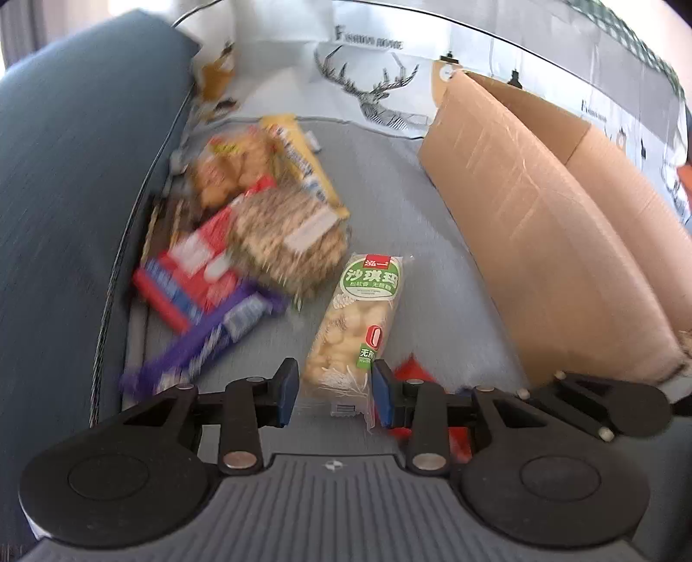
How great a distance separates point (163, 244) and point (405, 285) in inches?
7.43

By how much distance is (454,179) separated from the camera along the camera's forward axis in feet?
0.991

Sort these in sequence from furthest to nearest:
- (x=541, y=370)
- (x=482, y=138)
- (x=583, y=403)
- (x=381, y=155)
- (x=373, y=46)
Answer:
(x=373, y=46) > (x=381, y=155) > (x=482, y=138) > (x=541, y=370) > (x=583, y=403)

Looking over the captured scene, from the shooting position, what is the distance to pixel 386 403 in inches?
4.07

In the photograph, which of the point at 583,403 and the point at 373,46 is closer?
the point at 583,403

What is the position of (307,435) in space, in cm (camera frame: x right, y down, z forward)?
(-1.7, 8.5, 17.3)

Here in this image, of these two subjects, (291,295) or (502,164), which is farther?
(502,164)

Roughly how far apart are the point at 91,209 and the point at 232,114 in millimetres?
285

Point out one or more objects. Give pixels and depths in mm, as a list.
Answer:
- cardboard box (553, 233): 186 mm
- blue cushion (73, 172): 118 mm

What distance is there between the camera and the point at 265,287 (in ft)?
0.658

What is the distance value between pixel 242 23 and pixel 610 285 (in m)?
0.543

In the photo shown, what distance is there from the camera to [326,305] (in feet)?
0.736

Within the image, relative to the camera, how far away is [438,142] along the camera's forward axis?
319mm

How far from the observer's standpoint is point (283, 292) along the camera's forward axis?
0.199 m

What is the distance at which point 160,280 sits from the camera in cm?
19.0

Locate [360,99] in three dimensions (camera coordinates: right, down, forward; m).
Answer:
(0.038, -0.304, 0.446)

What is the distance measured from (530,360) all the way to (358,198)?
0.213 metres

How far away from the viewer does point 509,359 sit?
225 millimetres
